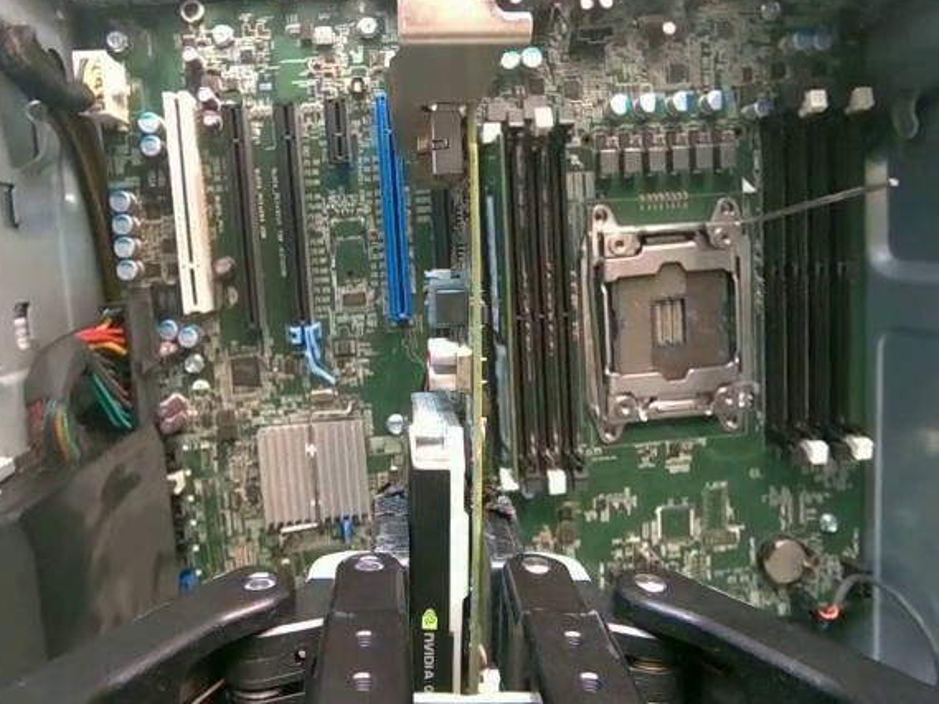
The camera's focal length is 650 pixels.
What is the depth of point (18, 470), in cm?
19.2
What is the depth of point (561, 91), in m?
0.270
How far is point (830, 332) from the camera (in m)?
0.285
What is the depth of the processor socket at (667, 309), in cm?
28.0
